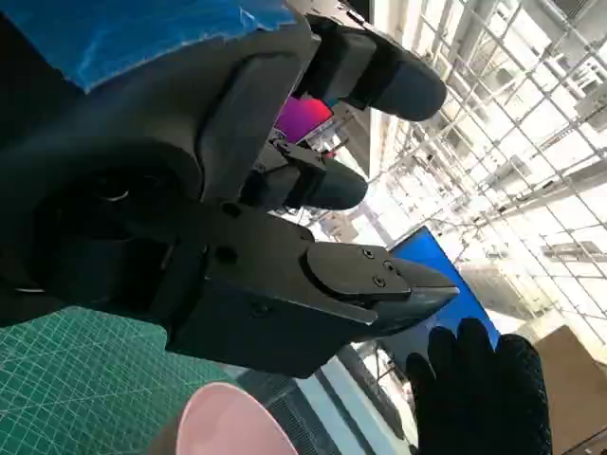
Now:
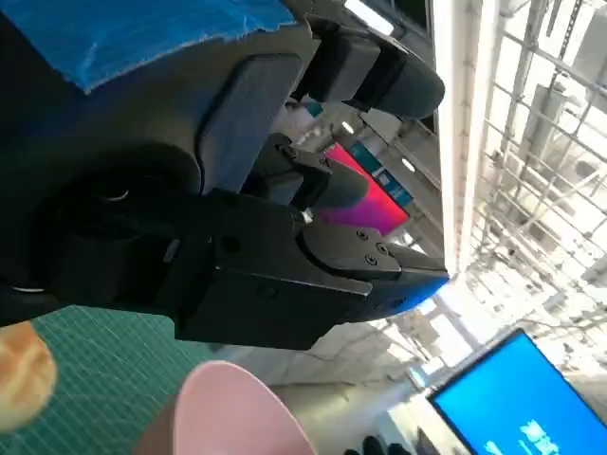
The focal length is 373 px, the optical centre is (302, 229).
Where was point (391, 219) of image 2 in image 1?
[313, 115]
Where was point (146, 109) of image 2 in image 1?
on the gripper
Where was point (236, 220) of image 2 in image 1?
on the gripper
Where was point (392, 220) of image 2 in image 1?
[314, 116]
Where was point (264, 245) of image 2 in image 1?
on the gripper
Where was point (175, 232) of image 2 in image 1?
on the gripper
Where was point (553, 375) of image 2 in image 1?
[447, 266]
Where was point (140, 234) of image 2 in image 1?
on the gripper
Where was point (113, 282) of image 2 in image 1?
on the gripper
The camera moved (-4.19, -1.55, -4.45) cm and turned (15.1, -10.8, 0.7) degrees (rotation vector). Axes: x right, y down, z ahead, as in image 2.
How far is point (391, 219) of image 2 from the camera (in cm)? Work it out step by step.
In image 1: (313, 115)
Lens distortion: small
Corrected for the turn = (313, 115) rotated by (-15.1, 10.8, -0.7) degrees = (382, 215)
Parallax in x = 382 − 391 = -9 px, too small to triangulate
Estimated depth ≈ 147.5 cm
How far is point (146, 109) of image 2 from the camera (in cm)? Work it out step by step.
In image 1: it moves with the camera, so can't triangulate
Estimated depth ≈ 5.6 cm
